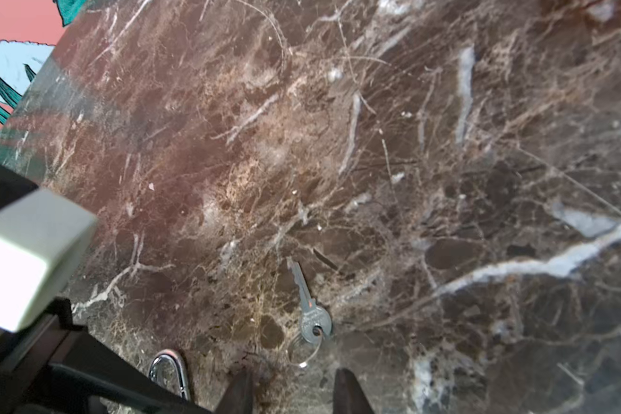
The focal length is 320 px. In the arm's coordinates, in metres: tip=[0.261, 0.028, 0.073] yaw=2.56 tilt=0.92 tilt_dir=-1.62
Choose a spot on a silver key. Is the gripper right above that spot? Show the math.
Silver key: at (316, 317)
Where the gripper would land: (362, 358)
Error right in the image: about -0.021 m
Error up in the image: about 0.016 m
Image right, in the arm's axes = (cos(yaw), sin(yaw)) = (cos(2.56), sin(2.56)) = (-0.836, 0.549)
Image up, in the arm's axes = (-sin(yaw), cos(yaw)) = (-0.549, -0.836)
Move = error right * image right + error up * image up = -0.021 * (-0.836, 0.549) + 0.016 * (-0.549, -0.836) = (0.009, -0.025) m
Goal = tip + move = (0.261, 0.028) + (0.009, -0.025) = (0.270, 0.003) m
Length of the move = sqrt(0.009^2 + (-0.025)^2) = 0.027 m
Lined up (within 0.02 m)? 0.027 >= 0.02, so no
